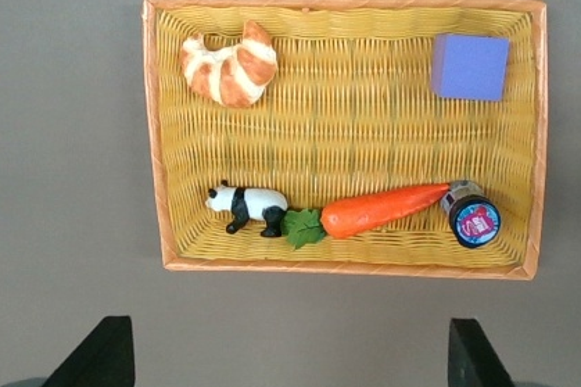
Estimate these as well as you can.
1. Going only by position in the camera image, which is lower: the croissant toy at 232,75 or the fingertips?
the fingertips
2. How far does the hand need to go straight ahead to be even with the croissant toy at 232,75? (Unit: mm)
394 mm
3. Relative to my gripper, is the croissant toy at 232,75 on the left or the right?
left
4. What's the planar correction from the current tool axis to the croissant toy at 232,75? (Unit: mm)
left: 85 mm, up: 101 mm
